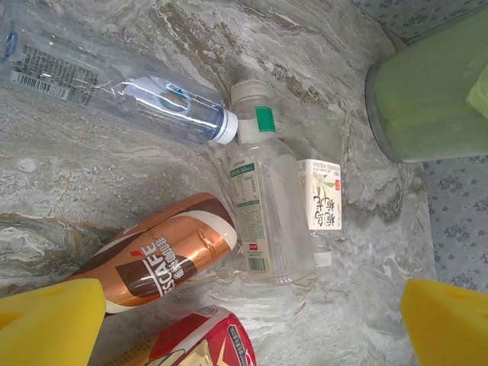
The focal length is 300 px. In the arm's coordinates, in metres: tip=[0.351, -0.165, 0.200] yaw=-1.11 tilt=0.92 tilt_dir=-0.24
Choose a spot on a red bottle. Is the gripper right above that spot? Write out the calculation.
Red bottle: at (207, 338)
Going straight down, the gripper lands at: (117, 269)
Gap right in the picture ≈ 0.067 m
Gap up in the picture ≈ -0.053 m
Picture right, in the arm's axes = (cos(yaw), sin(yaw)) = (cos(-1.11), sin(-1.11)) = (0.445, -0.896)
Picture up, in the arm's axes = (-sin(yaw), cos(yaw)) = (0.896, 0.445)
Move = gap right * picture right + gap up * picture up = 0.067 * (0.445, -0.896) + (-0.053) * (0.896, 0.445) = (-0.018, -0.084) m
Target = tip + move = (0.351, -0.165) + (-0.018, -0.084) = (0.333, -0.249) m
Distance to move = sqrt((-0.018)^2 + (-0.084)^2) = 0.086 m
Lined up (within 0.02 m)? 0.086 >= 0.02, so no
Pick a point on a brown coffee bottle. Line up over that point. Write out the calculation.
Brown coffee bottle: at (164, 260)
Going straight down, the gripper lands at: (117, 269)
Gap right in the picture ≈ 0.028 m
Gap up in the picture ≈ 0.005 m
Picture right, in the arm's axes = (cos(yaw), sin(yaw)) = (cos(-1.11), sin(-1.11)) = (0.445, -0.896)
Picture up, in the arm's axes = (-sin(yaw), cos(yaw)) = (0.896, 0.445)
Move = gap right * picture right + gap up * picture up = 0.028 * (0.445, -0.896) + 0.005 * (0.896, 0.445) = (0.017, -0.023) m
Target = tip + move = (0.351, -0.165) + (0.017, -0.023) = (0.368, -0.188) m
Distance to move = sqrt(0.017^2 + (-0.023)^2) = 0.029 m
Lined up before the move (within 0.02 m)? 0.029 >= 0.02, so no
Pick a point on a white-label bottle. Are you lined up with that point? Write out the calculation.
White-label bottle: at (320, 198)
Going straight down, the gripper lands at: (117, 269)
Gap right in the picture ≈ 0.218 m
Gap up in the picture ≈ 0.069 m
Picture right, in the arm's axes = (cos(yaw), sin(yaw)) = (cos(-1.11), sin(-1.11)) = (0.445, -0.896)
Picture up, in the arm's axes = (-sin(yaw), cos(yaw)) = (0.896, 0.445)
Move = gap right * picture right + gap up * picture up = 0.218 * (0.445, -0.896) + 0.069 * (0.896, 0.445) = (0.159, -0.165) m
Target = tip + move = (0.351, -0.165) + (0.159, -0.165) = (0.510, -0.330) m
Distance to move = sqrt(0.159^2 + (-0.165)^2) = 0.229 m
Lined up (within 0.02 m)? 0.229 >= 0.02, so no
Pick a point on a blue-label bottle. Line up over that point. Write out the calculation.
Blue-label bottle: at (115, 85)
Going straight down, the gripper lands at: (117, 269)
Gap right in the picture ≈ -0.015 m
Gap up in the picture ≈ 0.123 m
Picture right, in the arm's axes = (cos(yaw), sin(yaw)) = (cos(-1.11), sin(-1.11)) = (0.445, -0.896)
Picture up, in the arm's axes = (-sin(yaw), cos(yaw)) = (0.896, 0.445)
Move = gap right * picture right + gap up * picture up = -0.015 * (0.445, -0.896) + 0.123 * (0.896, 0.445) = (0.104, 0.068) m
Target = tip + move = (0.351, -0.165) + (0.104, 0.068) = (0.455, -0.097) m
Distance to move = sqrt(0.104^2 + 0.068^2) = 0.124 m
Lined up before the move (within 0.02 m)? 0.124 >= 0.02, so no
